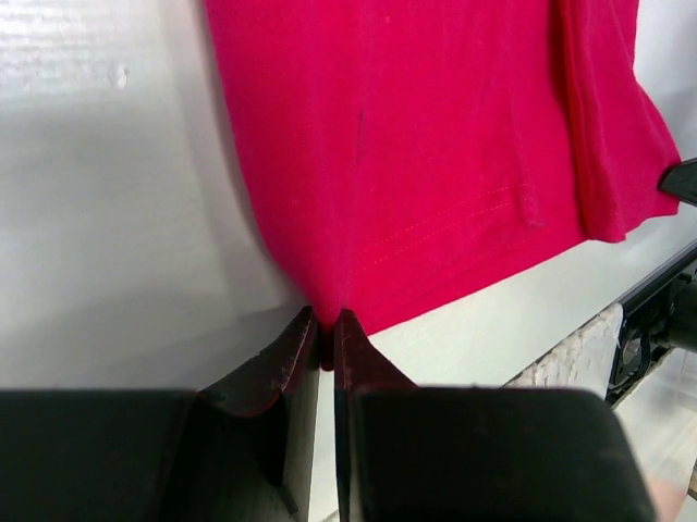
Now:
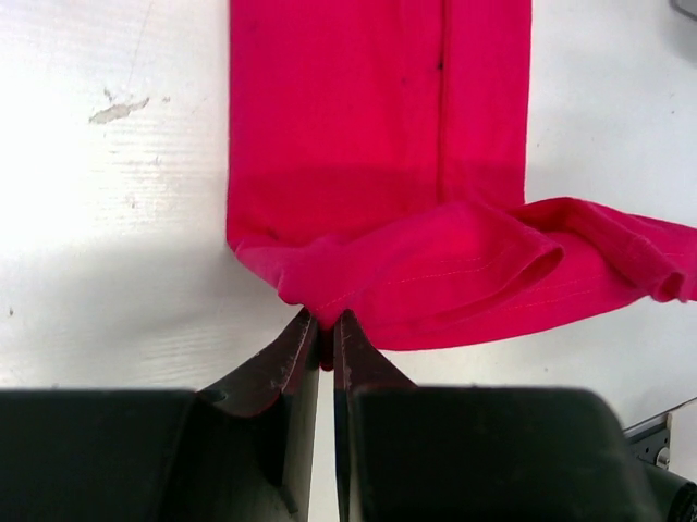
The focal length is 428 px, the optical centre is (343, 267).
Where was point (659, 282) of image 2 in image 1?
moved
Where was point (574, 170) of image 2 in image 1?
out of view
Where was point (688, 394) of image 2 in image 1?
out of view
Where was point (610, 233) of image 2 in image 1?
moved
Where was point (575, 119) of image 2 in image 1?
out of view
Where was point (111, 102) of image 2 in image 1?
out of view
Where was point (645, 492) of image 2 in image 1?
on the gripper
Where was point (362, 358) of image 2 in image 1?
on the gripper
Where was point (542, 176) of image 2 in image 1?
out of view
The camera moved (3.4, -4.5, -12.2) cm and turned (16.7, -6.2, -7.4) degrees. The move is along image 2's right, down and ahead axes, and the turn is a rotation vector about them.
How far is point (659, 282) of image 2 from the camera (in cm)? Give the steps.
Match in image 1: it moved, so can't triangulate
Depth by eye ≈ 18.8 cm
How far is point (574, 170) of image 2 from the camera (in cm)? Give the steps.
Match in image 1: out of view, so can't triangulate
Depth by eye ≈ 37.3 cm
